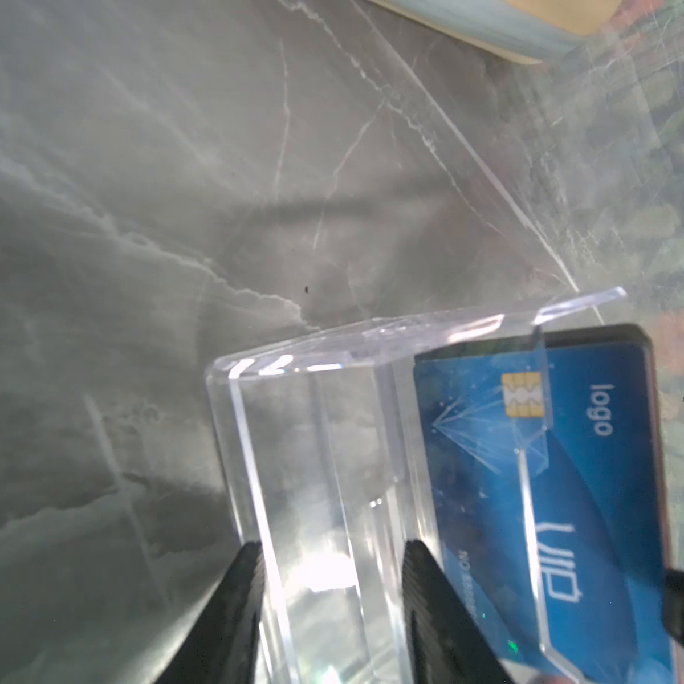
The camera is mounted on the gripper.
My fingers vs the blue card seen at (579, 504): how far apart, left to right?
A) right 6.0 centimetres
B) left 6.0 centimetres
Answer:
A
